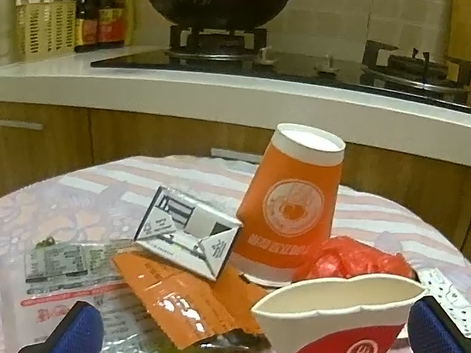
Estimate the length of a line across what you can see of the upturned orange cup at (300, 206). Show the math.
True size ≈ 6.9 cm
Edge pixels: (243, 196), (334, 212)
Apparent size = √((334 - 243)² + (212 - 196)²) = 92 px
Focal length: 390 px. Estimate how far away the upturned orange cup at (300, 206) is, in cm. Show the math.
Distance from the camera = focal length × true size / apparent size = 390 × 6.9 / 92 = 29.2 cm
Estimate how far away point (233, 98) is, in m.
0.484
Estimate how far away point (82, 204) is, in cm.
39.2
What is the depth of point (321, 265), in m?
0.245
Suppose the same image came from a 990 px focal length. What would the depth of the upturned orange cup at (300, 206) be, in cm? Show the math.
Distance from the camera = focal length × true size / apparent size = 990 × 6.9 / 92 = 74.2 cm
